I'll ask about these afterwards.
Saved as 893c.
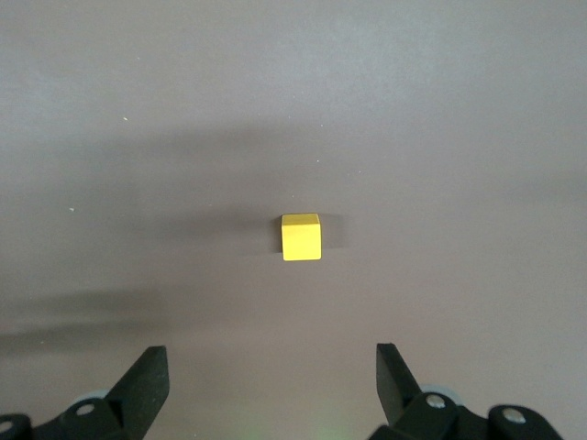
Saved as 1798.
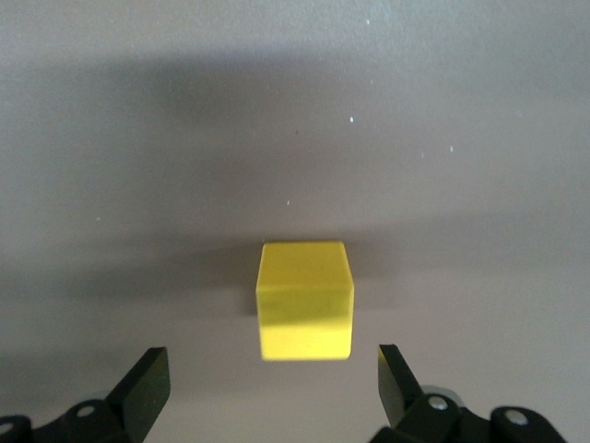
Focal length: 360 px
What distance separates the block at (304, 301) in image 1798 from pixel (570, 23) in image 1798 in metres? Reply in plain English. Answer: As the crow flies, the block at (304, 301) in image 1798 to pixel (570, 23) in image 1798 is 0.187 meters.
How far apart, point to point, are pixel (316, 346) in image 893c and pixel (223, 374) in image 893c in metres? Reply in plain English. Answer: Pixel (316, 346) in image 893c and pixel (223, 374) in image 893c sit about 0.165 meters from each other.
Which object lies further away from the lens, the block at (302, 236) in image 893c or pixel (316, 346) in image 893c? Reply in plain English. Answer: Looking at the block at (302, 236) in image 893c and pixel (316, 346) in image 893c, the one further back is pixel (316, 346) in image 893c.
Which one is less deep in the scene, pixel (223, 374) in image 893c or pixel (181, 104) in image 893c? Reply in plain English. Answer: Looking at pixel (223, 374) in image 893c and pixel (181, 104) in image 893c, the camera sits closer to pixel (181, 104) in image 893c.
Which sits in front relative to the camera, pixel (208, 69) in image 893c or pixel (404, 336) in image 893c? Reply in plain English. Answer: In the comparison between pixel (208, 69) in image 893c and pixel (404, 336) in image 893c, the closer to the camera is pixel (208, 69) in image 893c.
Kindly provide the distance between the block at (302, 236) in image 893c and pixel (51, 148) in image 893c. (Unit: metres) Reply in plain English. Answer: Between the block at (302, 236) in image 893c and pixel (51, 148) in image 893c, the distance is 0.353 meters.
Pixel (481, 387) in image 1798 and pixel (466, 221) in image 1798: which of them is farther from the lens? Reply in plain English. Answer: Between pixel (481, 387) in image 1798 and pixel (466, 221) in image 1798, the greater distance from the camera belongs to pixel (481, 387) in image 1798.
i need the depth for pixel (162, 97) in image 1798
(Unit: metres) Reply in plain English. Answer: The z-distance from the camera to pixel (162, 97) in image 1798 is 0.186 meters.
